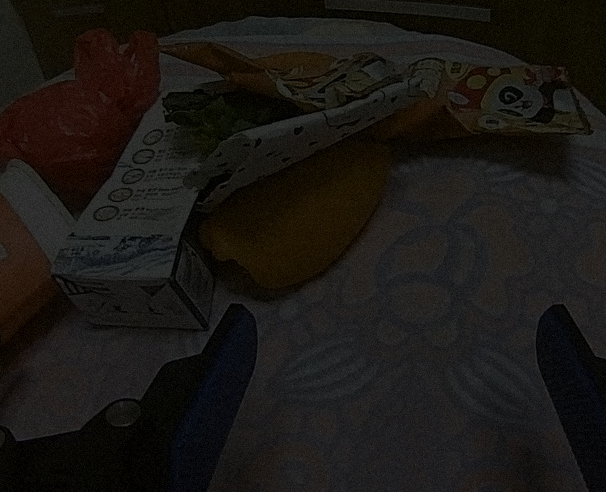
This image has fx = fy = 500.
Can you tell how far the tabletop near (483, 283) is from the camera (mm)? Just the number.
173
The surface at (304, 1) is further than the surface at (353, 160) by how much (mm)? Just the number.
204
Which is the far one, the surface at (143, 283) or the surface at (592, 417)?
surface at (143, 283)
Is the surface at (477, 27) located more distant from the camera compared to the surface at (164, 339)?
yes
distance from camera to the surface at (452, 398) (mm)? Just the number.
146
